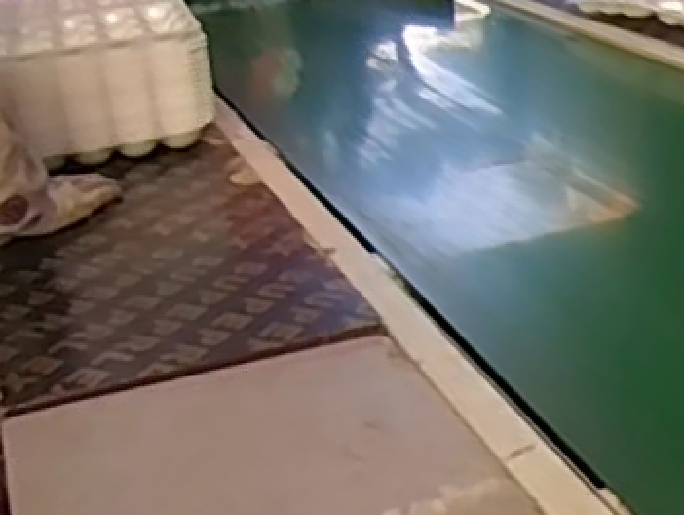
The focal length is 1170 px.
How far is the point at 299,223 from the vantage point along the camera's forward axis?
45.90 inches

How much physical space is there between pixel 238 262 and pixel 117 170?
0.354 m

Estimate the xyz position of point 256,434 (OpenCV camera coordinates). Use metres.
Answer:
(-0.059, 0.121, 0.801)

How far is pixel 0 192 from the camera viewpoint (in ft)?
3.506

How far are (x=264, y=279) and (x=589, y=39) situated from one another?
1.144 m

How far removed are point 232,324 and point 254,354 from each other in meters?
0.051

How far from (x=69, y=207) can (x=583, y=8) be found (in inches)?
44.53

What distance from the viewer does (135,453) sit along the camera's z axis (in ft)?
2.606

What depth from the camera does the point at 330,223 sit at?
119.1 centimetres

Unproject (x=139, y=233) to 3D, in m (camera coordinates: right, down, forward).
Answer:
(-0.202, -0.024, 1.181)

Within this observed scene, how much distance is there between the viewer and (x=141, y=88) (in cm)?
140.8

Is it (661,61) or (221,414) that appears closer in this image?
(221,414)

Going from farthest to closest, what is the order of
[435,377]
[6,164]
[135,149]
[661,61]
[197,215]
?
[661,61] → [135,149] → [197,215] → [6,164] → [435,377]

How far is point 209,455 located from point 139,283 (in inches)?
12.60

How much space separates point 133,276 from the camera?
1082mm

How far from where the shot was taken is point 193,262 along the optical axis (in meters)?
1.091

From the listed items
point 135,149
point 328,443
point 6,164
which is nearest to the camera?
point 328,443

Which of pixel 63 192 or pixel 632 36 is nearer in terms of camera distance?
pixel 63 192

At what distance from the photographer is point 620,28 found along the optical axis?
1.941 metres

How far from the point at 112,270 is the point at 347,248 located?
0.223 meters

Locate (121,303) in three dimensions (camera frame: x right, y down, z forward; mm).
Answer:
(-192, 40, 1032)

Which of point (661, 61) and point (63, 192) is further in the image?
point (661, 61)

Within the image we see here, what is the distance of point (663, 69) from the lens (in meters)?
1.899
